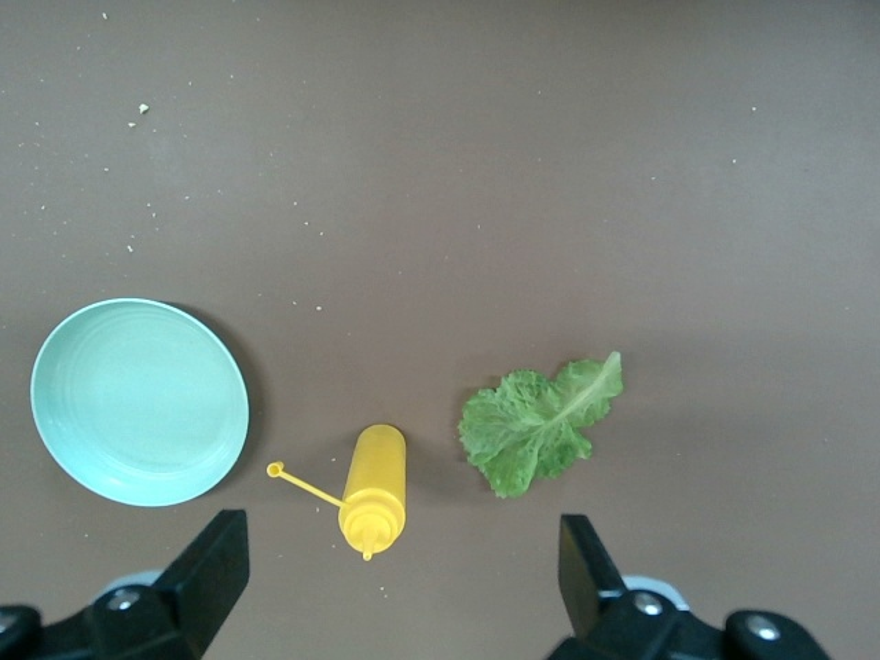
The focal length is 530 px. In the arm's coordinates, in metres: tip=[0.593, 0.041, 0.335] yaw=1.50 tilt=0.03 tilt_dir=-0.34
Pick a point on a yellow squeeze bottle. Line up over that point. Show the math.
Yellow squeeze bottle: pixel (371, 505)
Where the gripper would land: (431, 342)
Offset right in the image: about -0.040 m
Offset up in the image: about -0.089 m
Image right, in the arm's axes = (cos(yaw), sin(yaw)) = (cos(1.50), sin(1.50)) = (0.071, 0.997)
Image up, in the arm's axes = (-sin(yaw), cos(yaw)) = (-0.997, 0.071)
Move = offset right * image right + offset up * image up = -0.040 * (0.071, 0.997) + (-0.089) * (-0.997, 0.071) = (0.086, -0.046) m
Goal = tip + move = (0.593, 0.041) + (0.086, -0.046) = (0.679, -0.005) m
Length of the move = sqrt(0.086^2 + (-0.046)^2) = 0.098 m
Lined up before the move (within 0.02 m)? 0.098 >= 0.02, so no
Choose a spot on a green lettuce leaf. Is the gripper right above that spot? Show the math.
Green lettuce leaf: pixel (517, 426)
Where the gripper would land: (431, 342)
Offset right in the image: about 0.080 m
Offset up in the image: about -0.078 m
Image right, in the arm's axes = (cos(yaw), sin(yaw)) = (cos(1.50), sin(1.50)) = (0.071, 0.997)
Image up, in the arm's axes = (-sin(yaw), cos(yaw)) = (-0.997, 0.071)
Move = offset right * image right + offset up * image up = 0.080 * (0.071, 0.997) + (-0.078) * (-0.997, 0.071) = (0.083, 0.074) m
Goal = tip + move = (0.593, 0.041) + (0.083, 0.074) = (0.676, 0.115) m
Length of the move = sqrt(0.083^2 + 0.074^2) = 0.111 m
Lined up (within 0.02 m)? 0.111 >= 0.02, so no
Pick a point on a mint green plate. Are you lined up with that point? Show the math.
Mint green plate: pixel (139, 395)
Where the gripper would land: (431, 342)
Offset right in the image: about -0.279 m
Offset up in the image: about -0.048 m
Image right, in the arm's axes = (cos(yaw), sin(yaw)) = (cos(1.50), sin(1.50)) = (0.071, 0.997)
Image up, in the arm's axes = (-sin(yaw), cos(yaw)) = (-0.997, 0.071)
Move = offset right * image right + offset up * image up = -0.279 * (0.071, 0.997) + (-0.048) * (-0.997, 0.071) = (0.028, -0.282) m
Goal = tip + move = (0.593, 0.041) + (0.028, -0.282) = (0.621, -0.241) m
Length of the move = sqrt(0.028^2 + (-0.282)^2) = 0.283 m
Lined up (within 0.02 m)? 0.283 >= 0.02, so no
